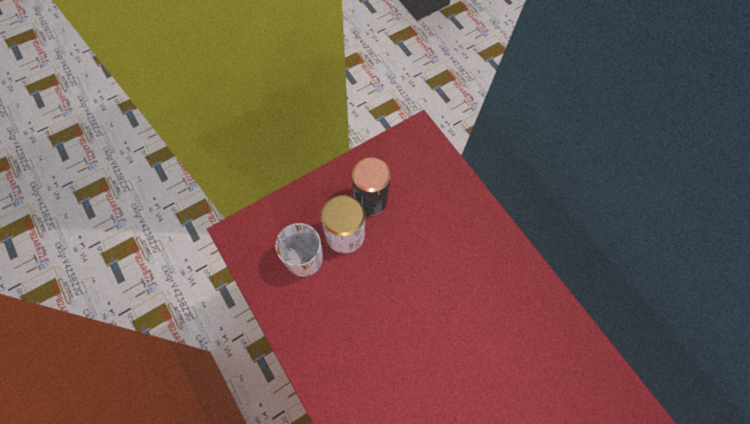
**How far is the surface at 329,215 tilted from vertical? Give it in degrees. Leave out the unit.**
90

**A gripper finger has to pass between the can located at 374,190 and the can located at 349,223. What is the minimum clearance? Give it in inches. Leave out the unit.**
0.6

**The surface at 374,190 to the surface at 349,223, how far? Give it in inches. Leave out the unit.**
2.8

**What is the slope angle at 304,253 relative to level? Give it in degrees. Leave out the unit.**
0

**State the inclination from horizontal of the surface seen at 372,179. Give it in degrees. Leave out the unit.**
0

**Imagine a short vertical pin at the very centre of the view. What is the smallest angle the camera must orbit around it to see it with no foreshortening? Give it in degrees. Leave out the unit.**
68

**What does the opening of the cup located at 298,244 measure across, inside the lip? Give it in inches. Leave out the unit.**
2.8

